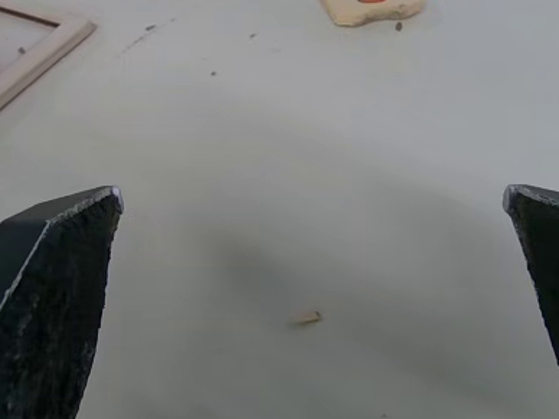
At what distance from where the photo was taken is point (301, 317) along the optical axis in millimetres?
131

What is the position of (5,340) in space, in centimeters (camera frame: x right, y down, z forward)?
(-3.0, 1.4, 6.0)

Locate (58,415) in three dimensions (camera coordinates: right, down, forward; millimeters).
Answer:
(-29, 27, 73)

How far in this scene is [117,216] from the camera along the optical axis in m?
0.10

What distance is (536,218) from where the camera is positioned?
0.09 meters

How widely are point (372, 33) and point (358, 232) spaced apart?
0.09 meters

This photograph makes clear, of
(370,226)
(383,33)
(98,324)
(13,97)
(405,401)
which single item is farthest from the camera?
(383,33)

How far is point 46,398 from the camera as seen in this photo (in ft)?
0.23

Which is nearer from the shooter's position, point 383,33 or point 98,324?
point 98,324

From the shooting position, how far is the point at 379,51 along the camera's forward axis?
0.20m

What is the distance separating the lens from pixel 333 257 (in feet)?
0.46

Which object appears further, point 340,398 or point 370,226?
point 370,226

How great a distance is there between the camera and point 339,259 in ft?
0.46

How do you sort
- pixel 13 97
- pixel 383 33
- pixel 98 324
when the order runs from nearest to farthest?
pixel 98 324
pixel 13 97
pixel 383 33

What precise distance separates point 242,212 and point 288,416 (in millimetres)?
54

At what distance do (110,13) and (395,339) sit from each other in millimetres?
160

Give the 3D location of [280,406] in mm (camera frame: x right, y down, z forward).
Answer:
(0, 41, 119)

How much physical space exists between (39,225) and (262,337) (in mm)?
68

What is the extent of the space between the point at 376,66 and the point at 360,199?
60mm

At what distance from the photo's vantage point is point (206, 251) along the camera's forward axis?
14.2 centimetres

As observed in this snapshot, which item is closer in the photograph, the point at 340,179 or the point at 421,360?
the point at 421,360

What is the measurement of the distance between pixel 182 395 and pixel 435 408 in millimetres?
51

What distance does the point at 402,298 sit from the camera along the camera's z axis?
0.435ft
